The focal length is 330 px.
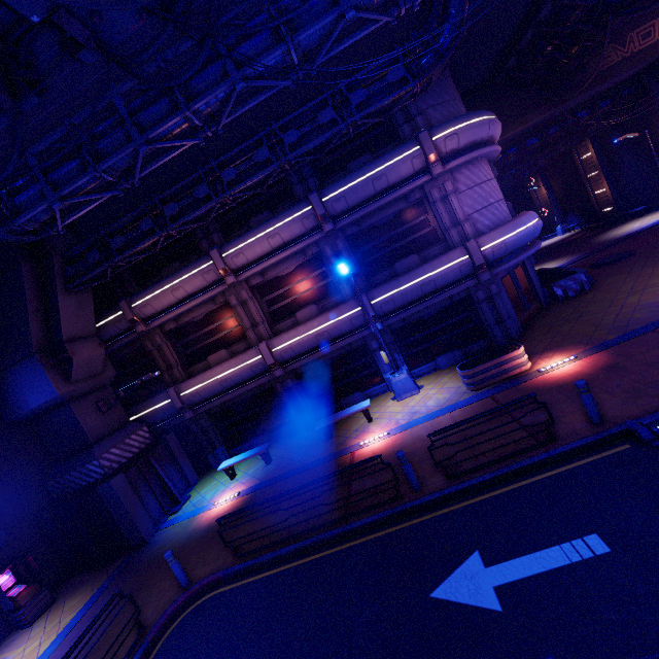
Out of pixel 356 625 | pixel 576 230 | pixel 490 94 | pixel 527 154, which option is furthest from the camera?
pixel 576 230

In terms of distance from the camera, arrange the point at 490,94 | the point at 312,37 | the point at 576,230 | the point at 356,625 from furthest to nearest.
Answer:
the point at 576,230 > the point at 490,94 > the point at 312,37 > the point at 356,625

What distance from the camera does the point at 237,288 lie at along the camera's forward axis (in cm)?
1540

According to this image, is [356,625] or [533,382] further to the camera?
[533,382]

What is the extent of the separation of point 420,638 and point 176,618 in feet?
21.2

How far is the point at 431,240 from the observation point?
14.6 metres

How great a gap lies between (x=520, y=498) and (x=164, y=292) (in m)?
15.0

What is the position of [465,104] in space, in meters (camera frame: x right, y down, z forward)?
(8.46, -13.95, 20.44)

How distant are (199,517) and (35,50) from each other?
14.2m

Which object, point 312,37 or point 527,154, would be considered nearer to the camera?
point 312,37

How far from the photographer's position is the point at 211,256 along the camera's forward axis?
47.2ft

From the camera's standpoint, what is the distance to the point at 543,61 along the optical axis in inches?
695

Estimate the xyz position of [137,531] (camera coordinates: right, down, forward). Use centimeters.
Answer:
(-722, 760, 1238)

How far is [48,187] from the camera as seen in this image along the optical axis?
751 cm

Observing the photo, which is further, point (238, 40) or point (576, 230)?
point (576, 230)

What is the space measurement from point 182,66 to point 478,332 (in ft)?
47.0

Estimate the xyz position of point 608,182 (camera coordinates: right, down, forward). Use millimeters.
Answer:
(23616, -12441, 27938)

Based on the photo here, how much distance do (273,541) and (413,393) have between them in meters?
7.61

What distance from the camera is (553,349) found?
11.8 m

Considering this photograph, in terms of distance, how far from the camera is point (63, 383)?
12828mm

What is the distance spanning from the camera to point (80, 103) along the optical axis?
8680 mm

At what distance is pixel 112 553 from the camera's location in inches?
502

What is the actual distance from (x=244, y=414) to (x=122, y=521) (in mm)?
6304
